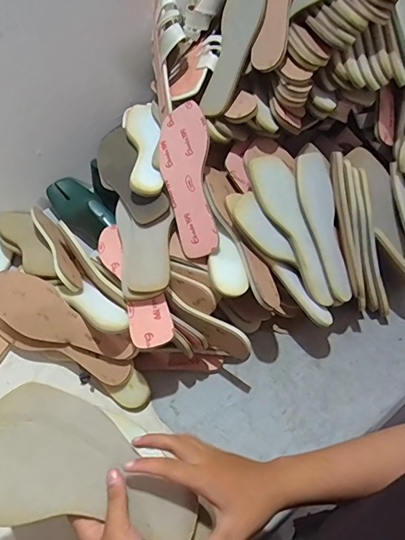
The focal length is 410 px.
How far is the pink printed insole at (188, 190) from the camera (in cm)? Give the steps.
Endpoints: (181, 104), (195, 259)
Real span ≈ 23.3 cm
Span in pixels = √((195 − 181)² + (259 − 104)²) = 156 px
Depth = focal length × real span / span in pixels = 410 × 23.3 / 156 = 61.2 cm
